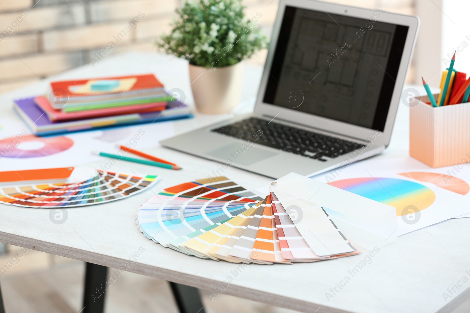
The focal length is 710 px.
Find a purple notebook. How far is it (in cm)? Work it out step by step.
Pixel: (90, 124)
Opposite edges: (23, 119), (191, 115)
Size in pixels = sqrt((191 - 23)**2 + (119 - 115)**2) = 168 px
True size ~ 29.4 cm
Distance = focal length * true size / size in pixels = 710 * 29.4 / 168 = 124.2 cm
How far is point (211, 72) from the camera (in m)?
1.278
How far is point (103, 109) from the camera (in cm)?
125.4
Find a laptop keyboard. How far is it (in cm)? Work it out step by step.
Pixel: (290, 138)
Opposite edges: (212, 130), (363, 145)
Size in pixels = sqrt((363 - 212)**2 + (145 - 130)**2) = 152 px
True size ~ 24.4 cm
Distance = focal length * true size / size in pixels = 710 * 24.4 / 152 = 114.0 cm
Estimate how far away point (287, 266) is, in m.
0.845
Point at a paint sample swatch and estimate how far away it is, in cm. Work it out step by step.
Pixel: (241, 225)
Opposite edges: (139, 210), (359, 251)
Size in pixels = sqrt((359 - 139)**2 + (251 - 210)**2) = 224 px
True size ~ 28.2 cm
Distance = focal length * true size / size in pixels = 710 * 28.2 / 224 = 89.4 cm
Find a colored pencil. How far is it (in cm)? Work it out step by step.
Pixel: (136, 160)
Opposite edges: (91, 152), (178, 169)
Size in pixels = sqrt((178 - 91)**2 + (169 - 152)**2) = 89 px
True size ~ 13.5 cm
Distance = focal length * true size / size in pixels = 710 * 13.5 / 89 = 107.7 cm
